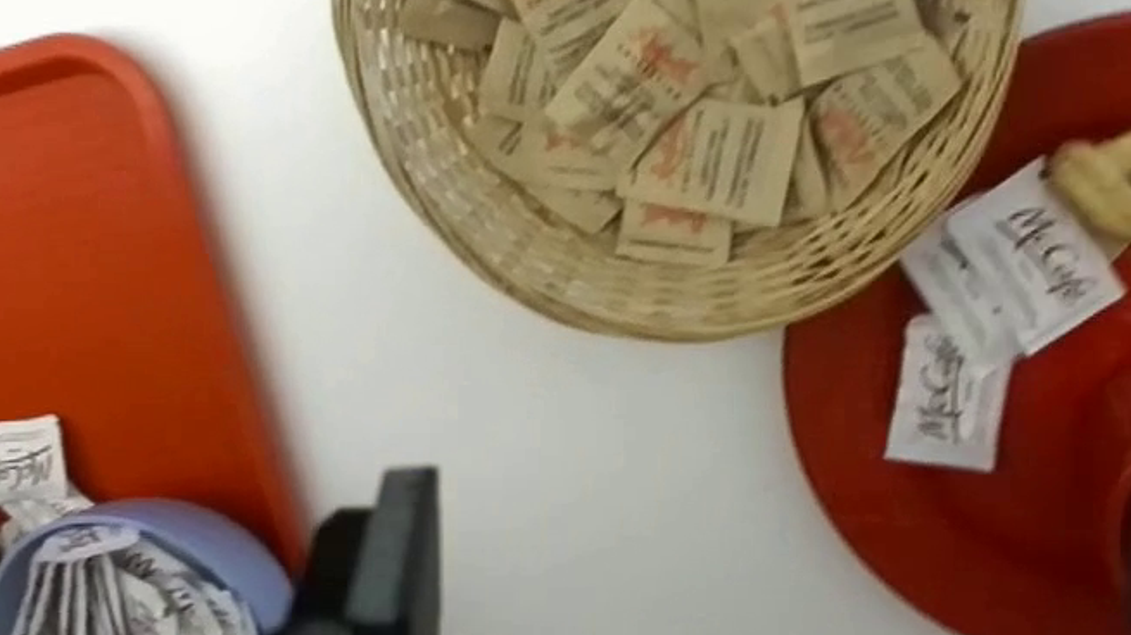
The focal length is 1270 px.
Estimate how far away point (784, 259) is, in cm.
42.8
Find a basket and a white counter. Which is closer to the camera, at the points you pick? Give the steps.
Basket: pixel (549, 264), depth ~ 44.6 cm
White counter: pixel (541, 446), depth ~ 55.6 cm
Compare the depths: 44.6 < 55.6
Closer to the camera: basket
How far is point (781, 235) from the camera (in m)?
0.431
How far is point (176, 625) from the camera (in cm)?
54.8
